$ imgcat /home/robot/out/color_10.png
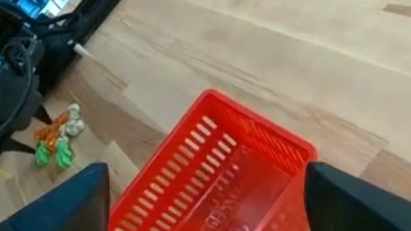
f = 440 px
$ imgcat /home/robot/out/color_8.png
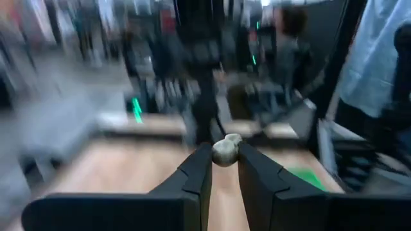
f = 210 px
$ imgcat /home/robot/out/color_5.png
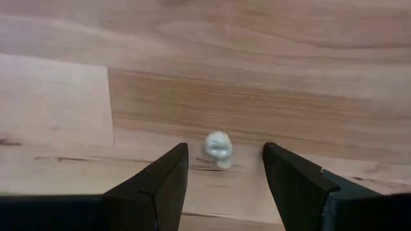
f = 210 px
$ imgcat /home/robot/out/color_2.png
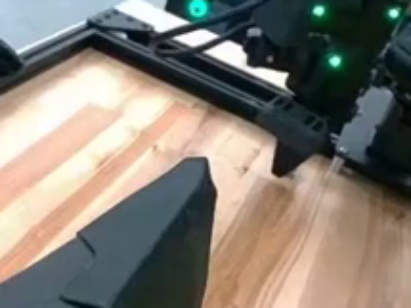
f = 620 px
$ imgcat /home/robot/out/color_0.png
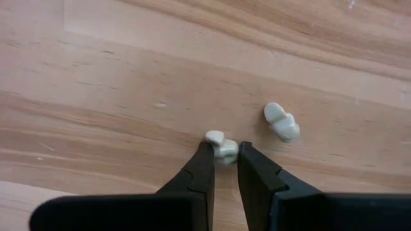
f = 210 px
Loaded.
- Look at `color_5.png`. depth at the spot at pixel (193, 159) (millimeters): 110
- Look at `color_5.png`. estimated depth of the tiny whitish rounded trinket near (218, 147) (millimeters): 105
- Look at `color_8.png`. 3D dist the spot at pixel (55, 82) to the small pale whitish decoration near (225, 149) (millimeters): 4904
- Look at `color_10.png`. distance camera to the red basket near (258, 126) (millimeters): 288
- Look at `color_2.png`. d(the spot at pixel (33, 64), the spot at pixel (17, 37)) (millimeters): 1998
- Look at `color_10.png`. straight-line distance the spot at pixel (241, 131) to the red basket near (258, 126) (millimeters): 47
